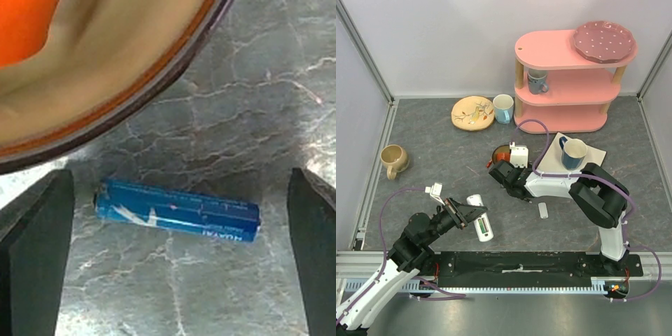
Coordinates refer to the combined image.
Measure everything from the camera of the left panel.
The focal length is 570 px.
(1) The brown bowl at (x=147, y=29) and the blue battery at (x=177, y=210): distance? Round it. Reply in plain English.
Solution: Measured in 3D, the distance from the brown bowl at (x=147, y=29) to the blue battery at (x=177, y=210) is 6 cm.
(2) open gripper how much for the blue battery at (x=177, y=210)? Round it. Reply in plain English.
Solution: To grasp the blue battery at (x=177, y=210), the gripper must open about 1 cm.
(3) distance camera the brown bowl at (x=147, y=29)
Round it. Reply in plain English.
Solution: Relative to the camera, the brown bowl at (x=147, y=29) sits at a depth of 10 cm.
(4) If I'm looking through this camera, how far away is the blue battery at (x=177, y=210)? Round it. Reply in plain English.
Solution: The camera sees the blue battery at (x=177, y=210) at a depth of 15 cm.
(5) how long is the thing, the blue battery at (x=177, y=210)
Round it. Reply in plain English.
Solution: The overall length of the blue battery at (x=177, y=210) works out to 4 cm.
